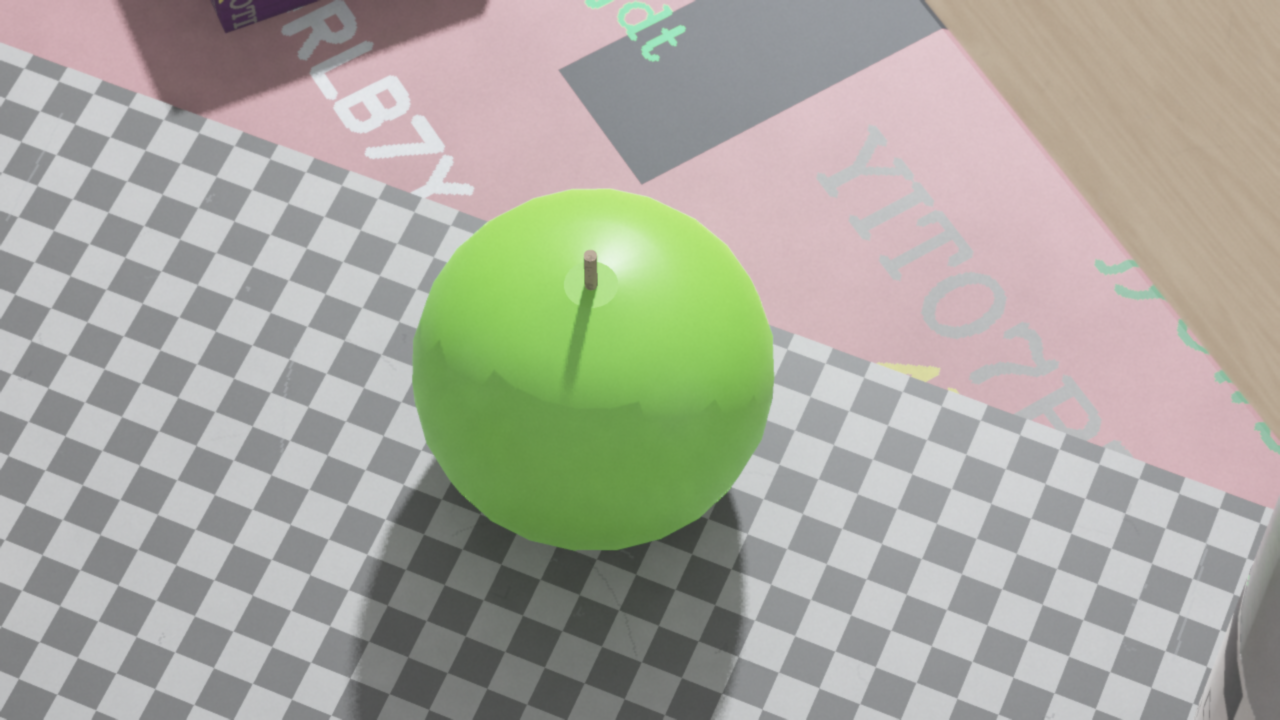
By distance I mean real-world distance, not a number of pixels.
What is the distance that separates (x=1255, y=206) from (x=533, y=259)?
863mm

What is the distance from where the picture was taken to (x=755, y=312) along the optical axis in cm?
59.8

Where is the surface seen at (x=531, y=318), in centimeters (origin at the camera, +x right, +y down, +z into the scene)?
(-2.0, -0.7, 58.0)

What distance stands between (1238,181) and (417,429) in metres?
0.830

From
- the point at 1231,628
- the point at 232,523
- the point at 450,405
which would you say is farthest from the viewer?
the point at 232,523

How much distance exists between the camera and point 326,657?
615 millimetres

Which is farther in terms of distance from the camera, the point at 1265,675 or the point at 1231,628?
the point at 1231,628

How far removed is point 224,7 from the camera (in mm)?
679

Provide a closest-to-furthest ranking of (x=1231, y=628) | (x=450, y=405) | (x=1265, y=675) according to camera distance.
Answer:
(x=1265, y=675)
(x=1231, y=628)
(x=450, y=405)

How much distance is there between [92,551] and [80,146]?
95 mm

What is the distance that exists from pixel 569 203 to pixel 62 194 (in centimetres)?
12.7

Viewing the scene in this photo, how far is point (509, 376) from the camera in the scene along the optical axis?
0.579 metres

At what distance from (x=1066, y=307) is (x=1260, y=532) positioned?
62 millimetres

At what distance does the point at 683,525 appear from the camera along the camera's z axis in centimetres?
60.6

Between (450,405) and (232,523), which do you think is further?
(232,523)

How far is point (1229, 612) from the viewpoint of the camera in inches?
24.38

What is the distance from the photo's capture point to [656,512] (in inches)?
23.25

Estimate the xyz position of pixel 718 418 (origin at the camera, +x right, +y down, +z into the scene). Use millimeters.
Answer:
(14, 11, 586)

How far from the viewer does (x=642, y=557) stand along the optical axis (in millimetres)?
625

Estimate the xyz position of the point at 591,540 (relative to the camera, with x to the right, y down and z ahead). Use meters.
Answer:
(-0.009, 0.033, 0.596)

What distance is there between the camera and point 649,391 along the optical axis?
577 millimetres

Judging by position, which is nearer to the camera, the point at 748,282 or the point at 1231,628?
the point at 1231,628
